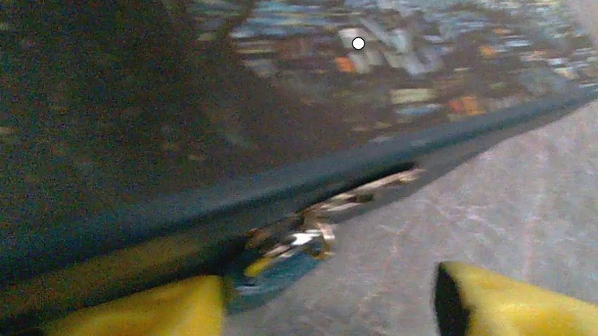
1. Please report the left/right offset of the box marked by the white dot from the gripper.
Best guess: 0.2 inches right.
